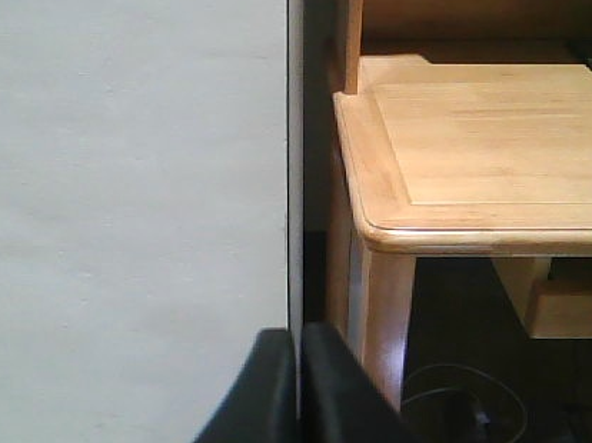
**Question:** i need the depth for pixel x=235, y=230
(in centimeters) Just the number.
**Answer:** 87.7

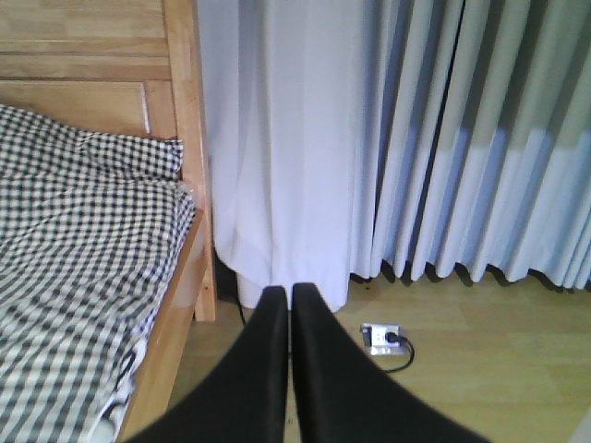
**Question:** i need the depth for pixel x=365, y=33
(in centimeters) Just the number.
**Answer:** 117.5

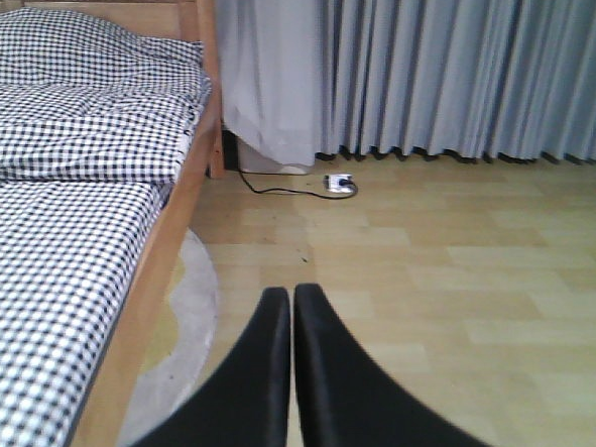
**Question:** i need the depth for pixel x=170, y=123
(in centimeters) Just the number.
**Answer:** 125.9

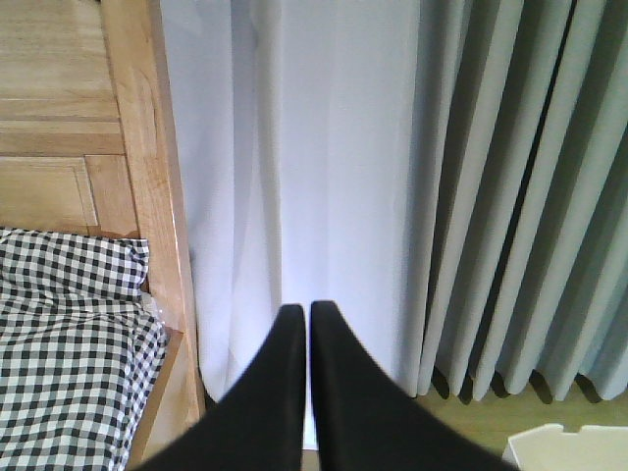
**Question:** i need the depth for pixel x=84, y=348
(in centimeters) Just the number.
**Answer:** 65.6

